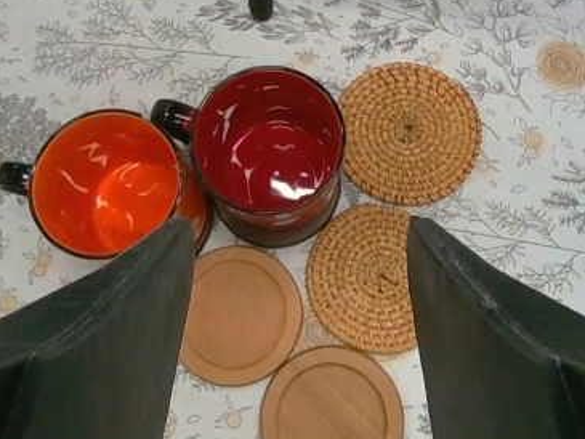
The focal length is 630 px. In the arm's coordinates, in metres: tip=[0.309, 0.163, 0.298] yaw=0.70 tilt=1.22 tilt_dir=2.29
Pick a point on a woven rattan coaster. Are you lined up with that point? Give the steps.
Woven rattan coaster: at (412, 119)
Spot straight below the gripper: (321, 324)
Offset right in the image ≈ 0.067 m
Offset up in the image ≈ 0.143 m
Image right, in the arm's axes = (cos(yaw), sin(yaw)) = (cos(0.70), sin(0.70)) = (0.765, 0.644)
Image up, in the arm's axes = (-sin(yaw), cos(yaw)) = (-0.644, 0.765)
Move = offset right × image right + offset up × image up = 0.067 × (0.765, 0.644) + 0.143 × (-0.644, 0.765) = (-0.041, 0.153) m
Goal = tip + move = (0.309, 0.163) + (-0.041, 0.153) = (0.268, 0.316) m
Length of the move = √((-0.041)² + 0.153²) = 0.158 m
Lined up (within 0.02 m)? 0.158 ≥ 0.02, so no
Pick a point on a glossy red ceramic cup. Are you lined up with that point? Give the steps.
Glossy red ceramic cup: at (266, 136)
Spot straight below the gripper: (321, 324)
Offset right in the image ≈ -0.036 m
Offset up in the image ≈ 0.123 m
Image right, in the arm's axes = (cos(yaw), sin(yaw)) = (cos(0.70), sin(0.70)) = (0.765, 0.644)
Image up, in the arm's axes = (-sin(yaw), cos(yaw)) = (-0.644, 0.765)
Move = offset right × image right + offset up × image up = -0.036 × (0.765, 0.644) + 0.123 × (-0.644, 0.765) = (-0.107, 0.071) m
Goal = tip + move = (0.309, 0.163) + (-0.107, 0.071) = (0.202, 0.234) m
Length of the move = √((-0.107)² + 0.071²) = 0.128 m
Lined up (within 0.02 m)? 0.128 ≥ 0.02, so no
